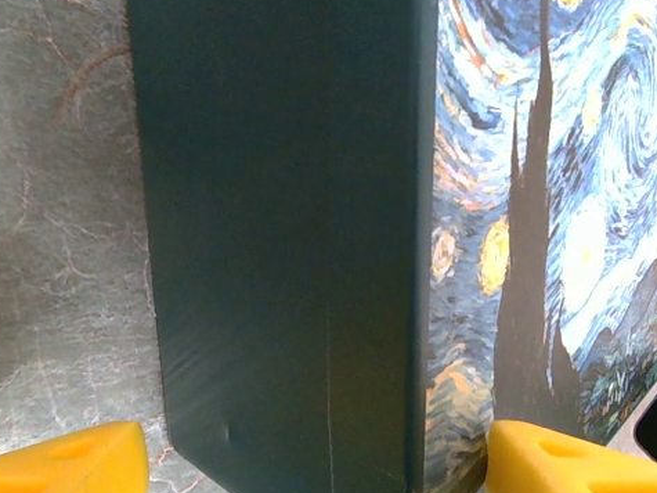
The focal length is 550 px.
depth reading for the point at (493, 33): 0.071 metres
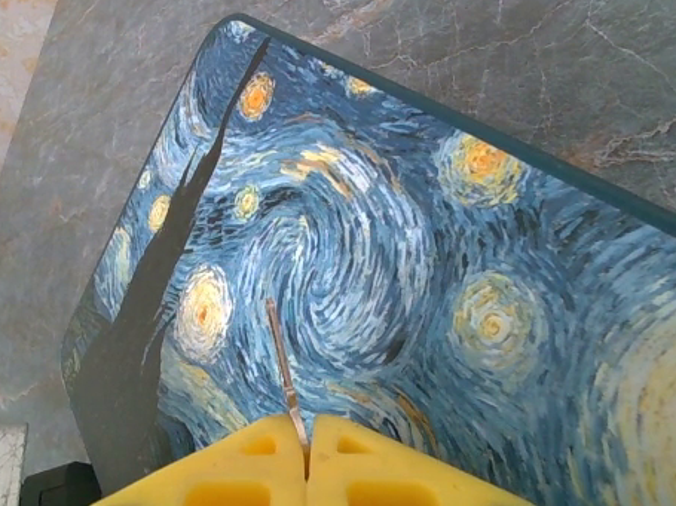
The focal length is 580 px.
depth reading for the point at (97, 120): 0.404 metres
